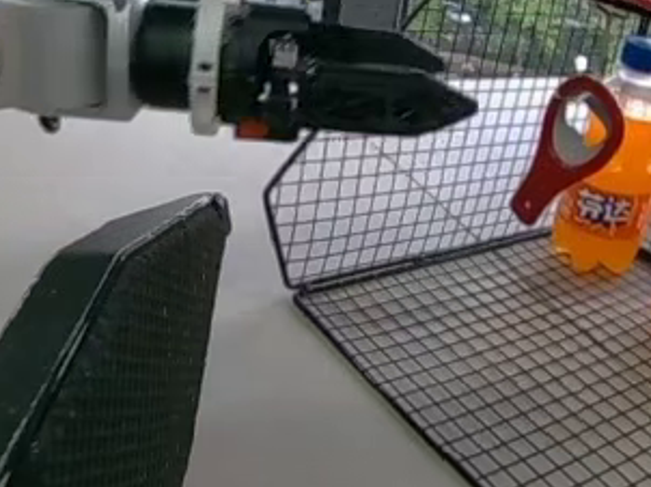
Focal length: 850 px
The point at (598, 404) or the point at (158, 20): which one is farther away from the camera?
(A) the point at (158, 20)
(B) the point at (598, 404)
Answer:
(B) the point at (598, 404)
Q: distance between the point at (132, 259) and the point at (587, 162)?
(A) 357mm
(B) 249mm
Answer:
(A) 357mm
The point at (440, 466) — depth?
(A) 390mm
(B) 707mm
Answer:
(A) 390mm
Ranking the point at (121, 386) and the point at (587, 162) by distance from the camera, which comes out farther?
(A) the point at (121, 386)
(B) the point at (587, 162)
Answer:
(B) the point at (587, 162)
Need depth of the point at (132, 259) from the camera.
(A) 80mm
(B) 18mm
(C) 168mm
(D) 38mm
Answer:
(A) 80mm
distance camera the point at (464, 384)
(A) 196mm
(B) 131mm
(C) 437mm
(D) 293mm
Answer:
(C) 437mm
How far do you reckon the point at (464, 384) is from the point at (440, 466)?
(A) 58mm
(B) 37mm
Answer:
(A) 58mm
